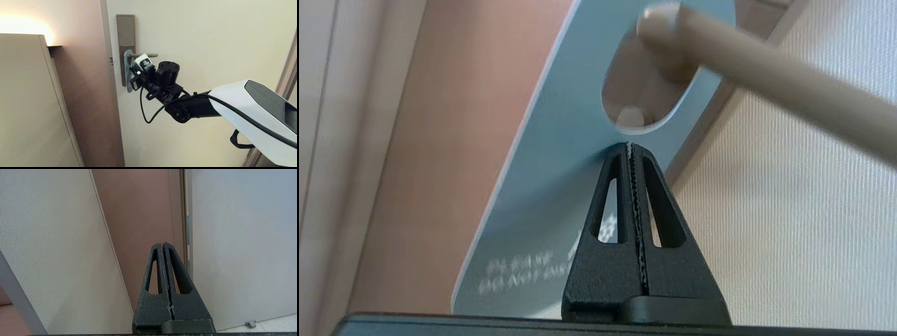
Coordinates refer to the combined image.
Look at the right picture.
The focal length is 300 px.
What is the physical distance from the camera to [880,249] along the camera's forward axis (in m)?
0.125

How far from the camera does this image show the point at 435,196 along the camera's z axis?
409mm

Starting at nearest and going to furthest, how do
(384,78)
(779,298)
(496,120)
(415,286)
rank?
(779,298) < (496,120) < (384,78) < (415,286)

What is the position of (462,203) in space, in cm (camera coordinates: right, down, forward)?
(-17.1, 4.2, 37.5)

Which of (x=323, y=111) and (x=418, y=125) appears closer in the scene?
(x=323, y=111)

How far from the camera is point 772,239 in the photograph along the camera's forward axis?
146 mm

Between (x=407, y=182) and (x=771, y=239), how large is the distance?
478 mm

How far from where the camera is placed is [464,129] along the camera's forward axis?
1.174 ft

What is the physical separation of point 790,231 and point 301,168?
515 millimetres

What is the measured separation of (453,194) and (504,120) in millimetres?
138

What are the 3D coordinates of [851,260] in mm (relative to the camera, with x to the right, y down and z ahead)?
(111, 40, 131)

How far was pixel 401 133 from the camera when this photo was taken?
1.454 feet

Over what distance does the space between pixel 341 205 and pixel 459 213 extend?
0.211 meters

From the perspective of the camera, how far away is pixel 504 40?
0.305 metres

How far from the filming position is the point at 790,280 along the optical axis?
14.3 cm

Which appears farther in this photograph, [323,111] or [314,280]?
[314,280]

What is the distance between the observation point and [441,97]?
37.6 centimetres
